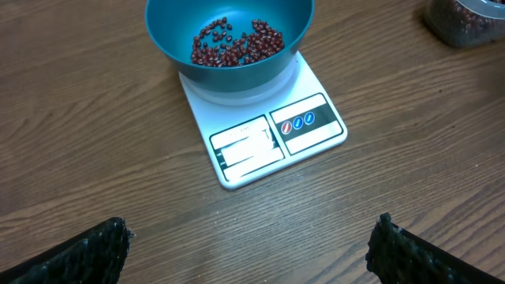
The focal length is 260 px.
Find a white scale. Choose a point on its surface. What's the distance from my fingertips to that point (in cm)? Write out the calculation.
Where the fingertips would meet: at (250, 233), depth ≈ 9.5 cm
White scale: at (269, 125), depth ≈ 28.7 cm
Ahead = object depth - fingertip depth = 28.7 - 9.5 = 19.2 cm
Right of the fingertips ≈ 1.9 cm
Down from the fingertips ≈ -5.3 cm
Total distance = √(ahead² + right² + down²) = √(19.2² + 1.9² + (-5.3)²) = 20.0 cm
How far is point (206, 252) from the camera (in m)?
0.254
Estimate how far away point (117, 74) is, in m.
0.352
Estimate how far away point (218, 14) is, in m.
0.324
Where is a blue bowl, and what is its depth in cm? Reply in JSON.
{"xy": [177, 19], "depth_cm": 29.2}
